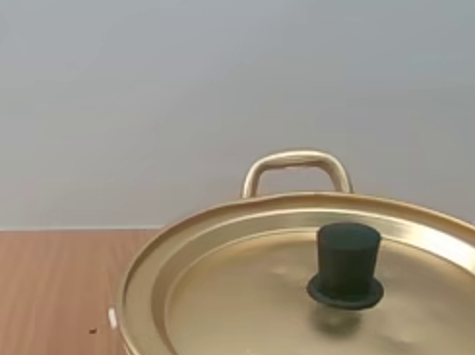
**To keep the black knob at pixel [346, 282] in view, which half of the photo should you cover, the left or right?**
Left.

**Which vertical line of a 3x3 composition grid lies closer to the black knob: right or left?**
Right.

